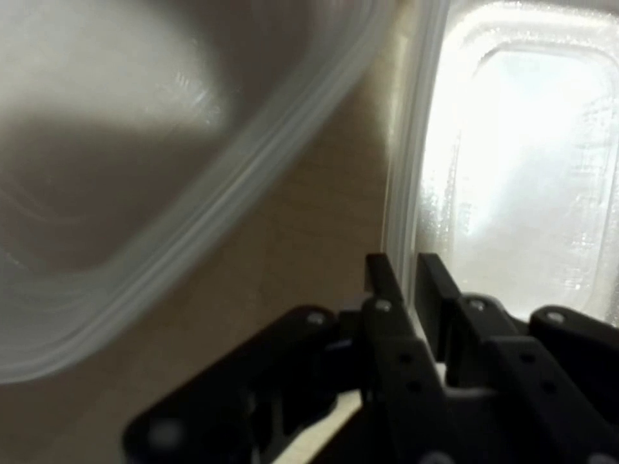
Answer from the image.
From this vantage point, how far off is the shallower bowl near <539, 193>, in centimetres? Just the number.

22.7

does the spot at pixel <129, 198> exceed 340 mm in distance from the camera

no

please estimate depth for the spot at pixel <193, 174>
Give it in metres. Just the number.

0.215

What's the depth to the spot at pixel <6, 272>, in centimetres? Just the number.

20.7

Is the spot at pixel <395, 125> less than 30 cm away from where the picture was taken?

yes

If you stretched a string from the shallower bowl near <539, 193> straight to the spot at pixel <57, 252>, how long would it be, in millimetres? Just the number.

223

